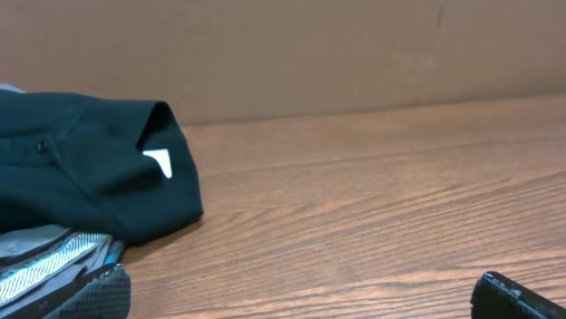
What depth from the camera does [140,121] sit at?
37.0 cm

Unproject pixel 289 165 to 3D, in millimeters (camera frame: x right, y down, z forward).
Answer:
(9, 8, 489)

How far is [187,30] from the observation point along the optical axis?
52.9 cm

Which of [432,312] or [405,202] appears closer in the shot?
[432,312]

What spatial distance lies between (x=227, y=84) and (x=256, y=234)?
294mm

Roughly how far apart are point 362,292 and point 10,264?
26.7cm

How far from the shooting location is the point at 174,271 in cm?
33.5

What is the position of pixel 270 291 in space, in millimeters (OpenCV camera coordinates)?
(-10, 112, 309)

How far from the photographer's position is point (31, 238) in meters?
0.29

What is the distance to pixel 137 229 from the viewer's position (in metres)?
0.33

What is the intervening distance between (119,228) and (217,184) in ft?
0.49

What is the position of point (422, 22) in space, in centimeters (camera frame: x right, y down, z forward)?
(23.0, -22.4, 57.7)

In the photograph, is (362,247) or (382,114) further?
(382,114)

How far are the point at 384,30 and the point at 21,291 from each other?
0.55 metres

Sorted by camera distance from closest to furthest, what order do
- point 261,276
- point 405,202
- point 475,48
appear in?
1. point 261,276
2. point 405,202
3. point 475,48

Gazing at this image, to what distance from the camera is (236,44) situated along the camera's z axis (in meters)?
0.55

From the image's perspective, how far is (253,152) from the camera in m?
0.52

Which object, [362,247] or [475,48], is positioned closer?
[362,247]

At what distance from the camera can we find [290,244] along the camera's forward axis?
358 millimetres

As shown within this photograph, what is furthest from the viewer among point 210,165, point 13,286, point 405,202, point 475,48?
point 475,48

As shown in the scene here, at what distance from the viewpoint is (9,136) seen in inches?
12.62

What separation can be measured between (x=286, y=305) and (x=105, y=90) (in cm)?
44.0

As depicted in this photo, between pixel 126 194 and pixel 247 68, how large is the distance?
12.24 inches
